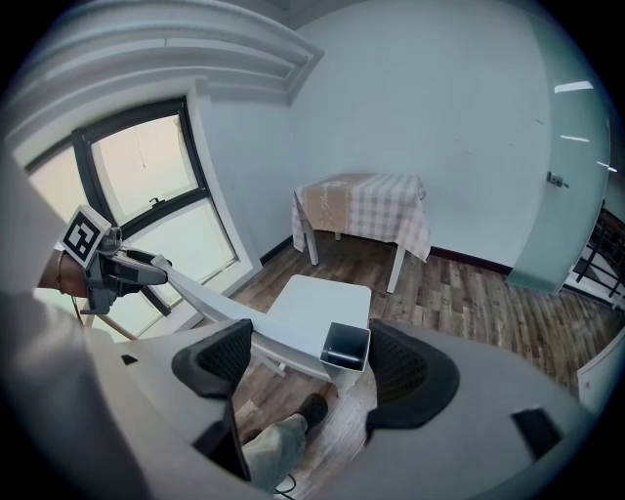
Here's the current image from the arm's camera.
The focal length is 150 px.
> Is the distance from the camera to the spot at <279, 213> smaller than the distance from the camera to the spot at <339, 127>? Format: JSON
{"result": false}
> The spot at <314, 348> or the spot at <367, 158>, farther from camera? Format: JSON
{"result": "spot at <367, 158>"}
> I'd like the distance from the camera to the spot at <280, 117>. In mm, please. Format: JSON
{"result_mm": 1242}
